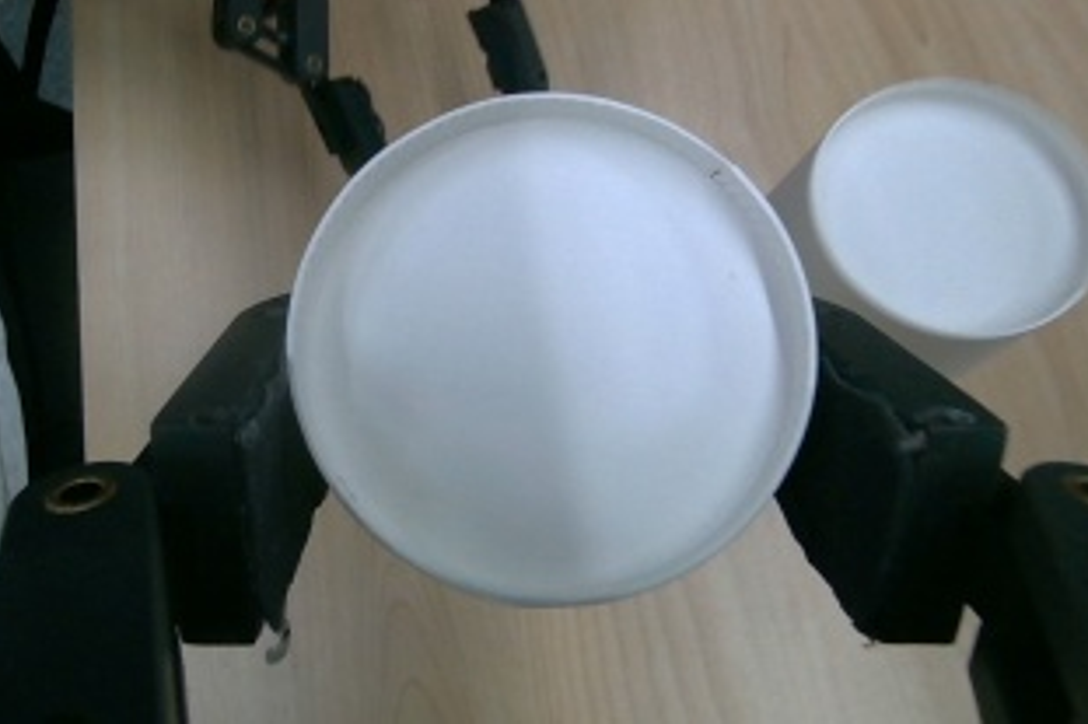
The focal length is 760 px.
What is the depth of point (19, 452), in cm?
33.6
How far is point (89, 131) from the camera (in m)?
0.381
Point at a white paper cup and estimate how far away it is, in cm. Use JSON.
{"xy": [554, 358], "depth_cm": 8.1}
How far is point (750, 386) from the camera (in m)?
0.079
